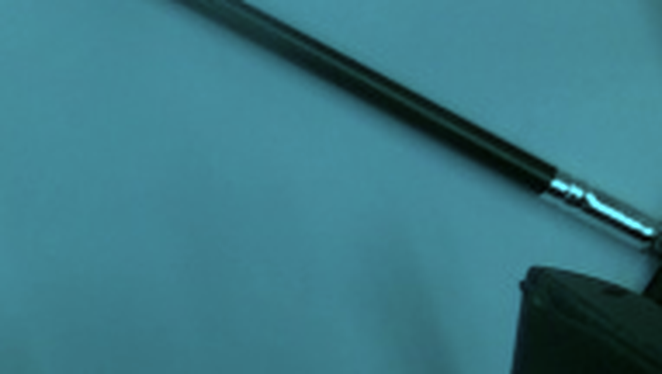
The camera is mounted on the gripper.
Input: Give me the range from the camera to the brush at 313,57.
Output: Estimated at 14.2 cm.
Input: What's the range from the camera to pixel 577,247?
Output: 14.8 cm from the camera.
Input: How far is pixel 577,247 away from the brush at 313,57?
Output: About 5.9 cm.
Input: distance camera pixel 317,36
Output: Roughly 14.5 cm.
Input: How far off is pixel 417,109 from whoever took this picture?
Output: Around 14.3 cm.
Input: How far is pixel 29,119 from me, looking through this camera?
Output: The camera is 13.9 cm from pixel 29,119.
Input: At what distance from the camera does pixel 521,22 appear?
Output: I'd say 14.8 cm.
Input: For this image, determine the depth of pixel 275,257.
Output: I'd say 14.2 cm.
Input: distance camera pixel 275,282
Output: Approximately 14.2 cm.
